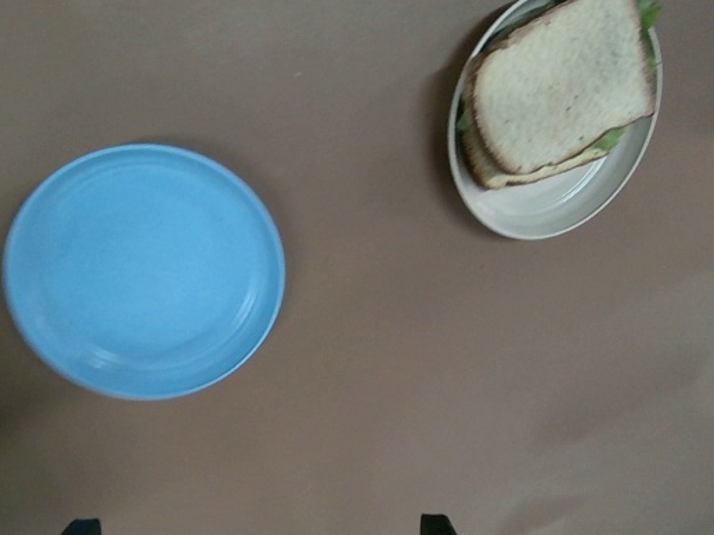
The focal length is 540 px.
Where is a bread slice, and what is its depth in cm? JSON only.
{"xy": [563, 80], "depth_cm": 40.2}
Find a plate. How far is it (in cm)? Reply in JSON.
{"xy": [145, 264], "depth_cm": 40.7}
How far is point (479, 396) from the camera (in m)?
0.564
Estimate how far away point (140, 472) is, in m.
0.488
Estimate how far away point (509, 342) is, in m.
0.546
